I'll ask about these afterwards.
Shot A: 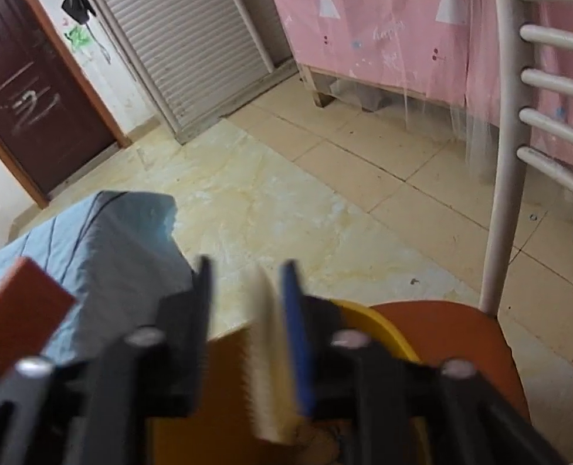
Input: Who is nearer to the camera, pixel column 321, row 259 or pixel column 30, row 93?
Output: pixel column 321, row 259
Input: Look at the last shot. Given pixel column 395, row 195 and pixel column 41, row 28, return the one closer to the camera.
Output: pixel column 395, row 195
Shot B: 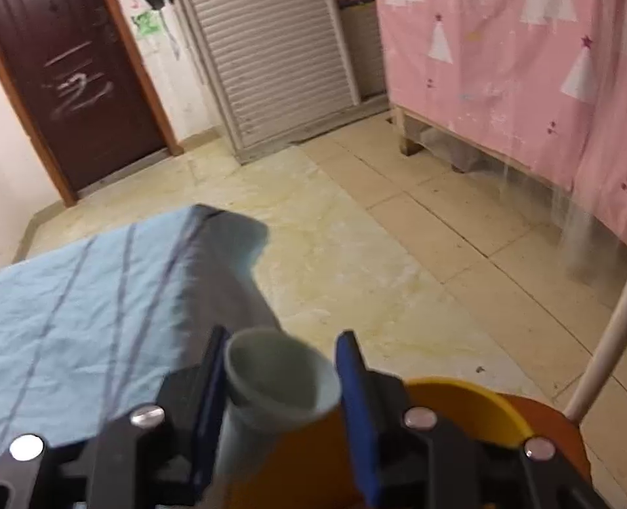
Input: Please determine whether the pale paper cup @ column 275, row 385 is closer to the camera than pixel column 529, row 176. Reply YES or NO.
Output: YES
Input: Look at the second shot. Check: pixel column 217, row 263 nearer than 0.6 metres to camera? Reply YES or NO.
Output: YES
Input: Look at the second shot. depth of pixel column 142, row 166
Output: 2.54 metres
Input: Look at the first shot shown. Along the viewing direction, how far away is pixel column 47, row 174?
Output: 2.32 metres
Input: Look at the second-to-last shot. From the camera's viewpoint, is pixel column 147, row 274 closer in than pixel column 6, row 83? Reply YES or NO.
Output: YES
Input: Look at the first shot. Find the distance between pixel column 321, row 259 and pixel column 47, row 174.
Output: 2.32 metres
